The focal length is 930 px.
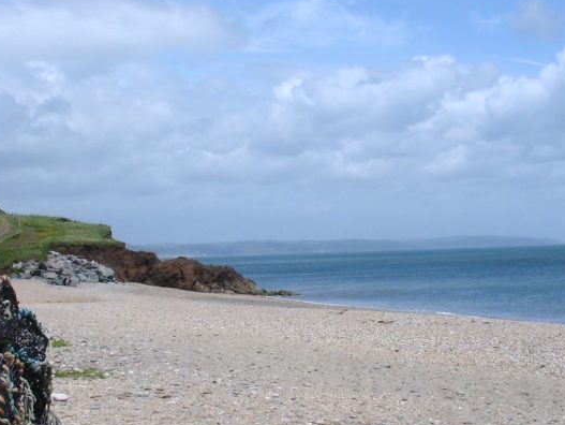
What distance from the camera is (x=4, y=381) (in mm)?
5612

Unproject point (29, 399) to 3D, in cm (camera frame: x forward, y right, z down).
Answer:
(638, -177, 131)

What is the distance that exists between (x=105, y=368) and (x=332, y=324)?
39.0ft

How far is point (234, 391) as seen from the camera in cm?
1199

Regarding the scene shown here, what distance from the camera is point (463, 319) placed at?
1102 inches

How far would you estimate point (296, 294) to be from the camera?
55.3 meters

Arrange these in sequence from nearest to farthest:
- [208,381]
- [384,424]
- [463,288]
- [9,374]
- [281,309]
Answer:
1. [9,374]
2. [384,424]
3. [208,381]
4. [281,309]
5. [463,288]

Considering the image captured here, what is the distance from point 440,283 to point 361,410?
56.1 metres

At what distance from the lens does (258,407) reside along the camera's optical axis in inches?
430

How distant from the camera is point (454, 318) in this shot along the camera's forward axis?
1120 inches

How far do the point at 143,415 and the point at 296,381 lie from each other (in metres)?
3.57

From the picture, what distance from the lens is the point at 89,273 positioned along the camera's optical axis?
41.9 m

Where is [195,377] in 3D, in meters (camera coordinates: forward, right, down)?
(13.05, -1.23, 2.33)

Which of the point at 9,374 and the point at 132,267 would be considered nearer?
the point at 9,374

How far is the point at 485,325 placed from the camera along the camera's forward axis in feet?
83.3

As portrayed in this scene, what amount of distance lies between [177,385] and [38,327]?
5.03m

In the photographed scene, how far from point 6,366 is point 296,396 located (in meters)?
6.50

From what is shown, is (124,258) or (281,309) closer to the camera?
(281,309)

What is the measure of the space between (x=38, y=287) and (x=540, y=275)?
5215 cm

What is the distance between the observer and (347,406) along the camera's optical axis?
11270 mm

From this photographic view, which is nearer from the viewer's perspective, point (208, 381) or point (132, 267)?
point (208, 381)

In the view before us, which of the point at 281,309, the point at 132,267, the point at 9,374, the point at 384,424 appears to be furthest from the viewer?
the point at 132,267

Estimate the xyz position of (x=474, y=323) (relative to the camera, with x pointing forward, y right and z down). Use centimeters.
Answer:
(2607, 530, 309)
